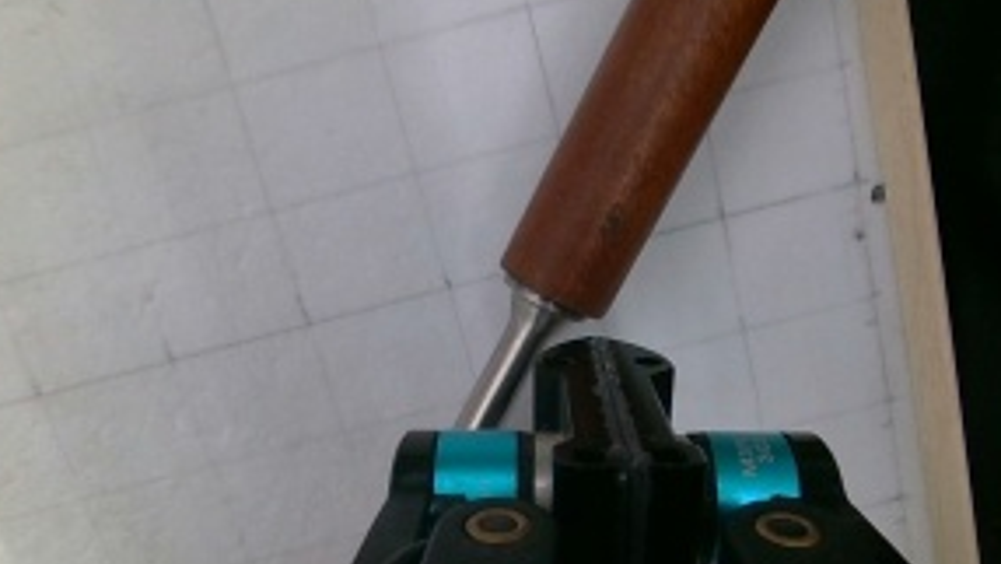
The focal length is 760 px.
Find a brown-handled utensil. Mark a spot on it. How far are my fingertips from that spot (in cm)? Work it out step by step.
Where the fingertips would meet: at (586, 417), depth ~ 11.4 cm
Brown-handled utensil: at (652, 113), depth ~ 10.2 cm
Ahead = object depth - fingertip depth = 10.2 - 11.4 = -1.2 cm
Right of the fingertips ~ 0.8 cm
Down from the fingertips ~ -4.1 cm
Total distance = sqrt(ahead**2 + right**2 + down**2) = sqrt((-1.2)**2 + 0.8**2 + (-4.1)**2) = 4.3 cm
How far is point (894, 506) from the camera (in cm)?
14.2
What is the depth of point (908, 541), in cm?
14.4
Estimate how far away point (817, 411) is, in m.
0.137
